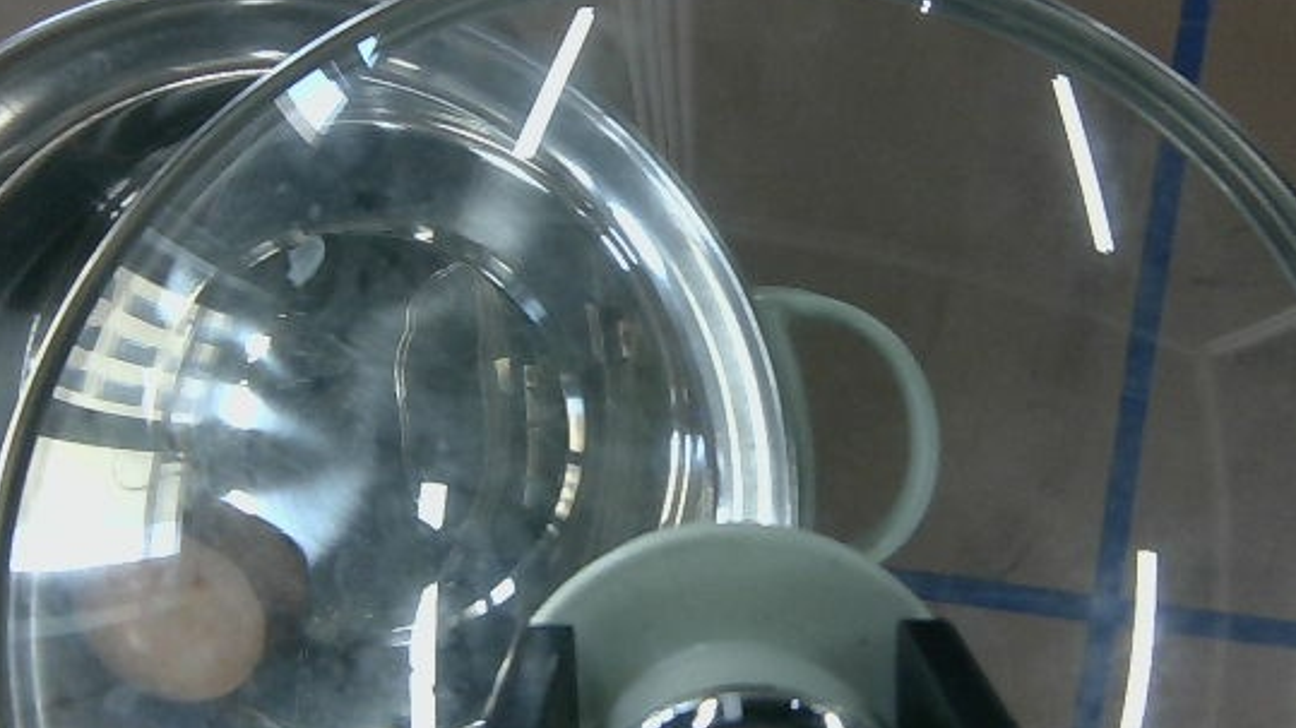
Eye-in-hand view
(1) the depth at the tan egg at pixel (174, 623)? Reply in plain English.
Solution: Seen from the camera, the tan egg at pixel (174, 623) lies at a depth of 21.2 cm.
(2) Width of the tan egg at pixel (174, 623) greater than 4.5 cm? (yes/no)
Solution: no
